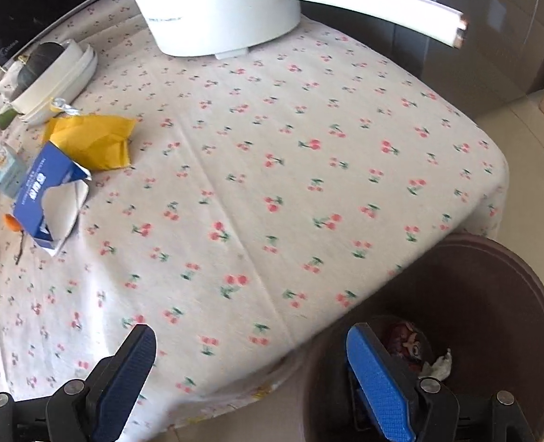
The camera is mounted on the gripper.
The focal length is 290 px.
Pixel (349, 304) and pixel (136, 25): distance? Give it in inches. Number only.
23.2
Camera distance of pixel (474, 145)? Give it in inches. Number only.
8.6
Need depth of pixel (105, 93) from the camera. Give it in inches. Number only.
13.4
